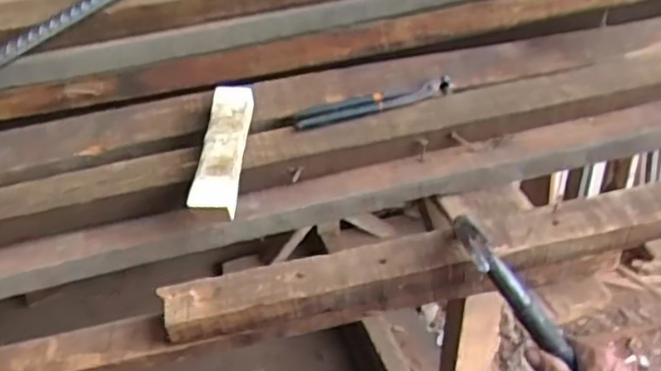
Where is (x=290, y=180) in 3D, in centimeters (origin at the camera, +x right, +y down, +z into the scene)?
(-4.8, -0.7, 78.0)

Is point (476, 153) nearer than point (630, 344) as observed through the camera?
Yes

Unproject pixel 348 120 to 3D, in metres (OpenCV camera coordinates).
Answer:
(0.022, -0.081, 0.794)

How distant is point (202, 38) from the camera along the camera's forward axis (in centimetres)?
90.8

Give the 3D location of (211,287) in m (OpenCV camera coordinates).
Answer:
(-0.124, 0.106, 0.663)

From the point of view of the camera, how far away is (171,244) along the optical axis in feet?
2.509

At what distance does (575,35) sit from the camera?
0.833 meters

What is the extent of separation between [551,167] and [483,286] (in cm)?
20.5

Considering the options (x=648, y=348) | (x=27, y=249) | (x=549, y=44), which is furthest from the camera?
(x=648, y=348)

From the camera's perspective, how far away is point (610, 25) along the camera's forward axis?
2.730 feet

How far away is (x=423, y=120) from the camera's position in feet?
2.599

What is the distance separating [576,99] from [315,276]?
1.306 feet

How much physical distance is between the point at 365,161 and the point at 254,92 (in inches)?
6.61

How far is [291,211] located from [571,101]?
0.369 metres

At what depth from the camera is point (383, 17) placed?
0.907 m

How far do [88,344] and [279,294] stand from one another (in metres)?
0.210

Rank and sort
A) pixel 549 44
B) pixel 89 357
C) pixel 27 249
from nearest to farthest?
pixel 89 357, pixel 27 249, pixel 549 44

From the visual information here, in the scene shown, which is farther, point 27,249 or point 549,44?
point 549,44

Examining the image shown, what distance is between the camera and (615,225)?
2.134 ft

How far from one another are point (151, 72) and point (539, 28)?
1.677 feet

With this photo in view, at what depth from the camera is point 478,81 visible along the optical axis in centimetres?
80.9

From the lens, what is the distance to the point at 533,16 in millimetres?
833

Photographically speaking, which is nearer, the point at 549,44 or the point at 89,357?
the point at 89,357
